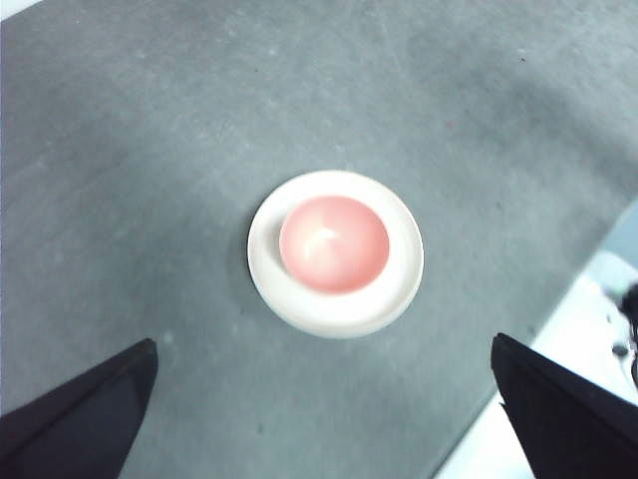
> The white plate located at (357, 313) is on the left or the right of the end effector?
Right.
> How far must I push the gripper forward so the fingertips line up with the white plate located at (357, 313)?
~13.3 in.
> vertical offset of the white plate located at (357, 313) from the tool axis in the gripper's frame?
Down: 7.2 in.
